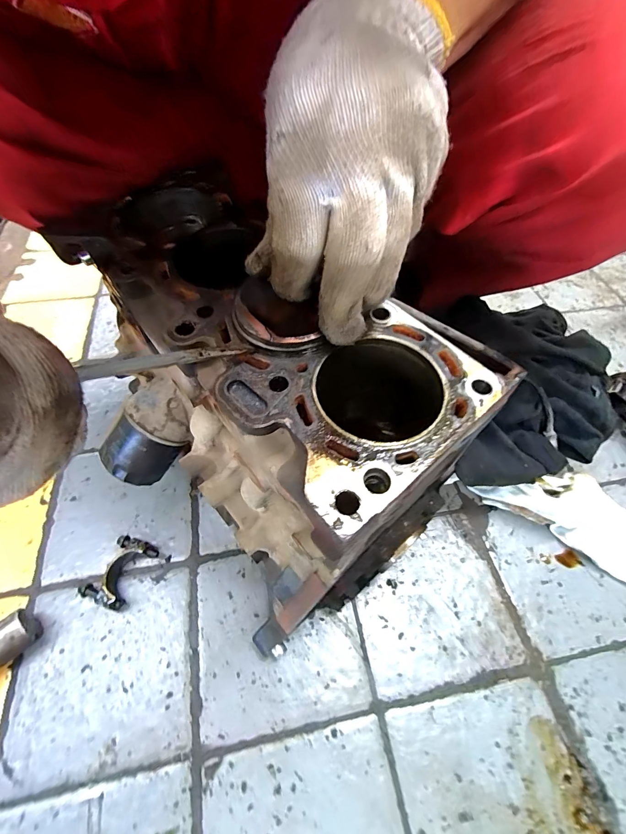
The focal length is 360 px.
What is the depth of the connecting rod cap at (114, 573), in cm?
36.1
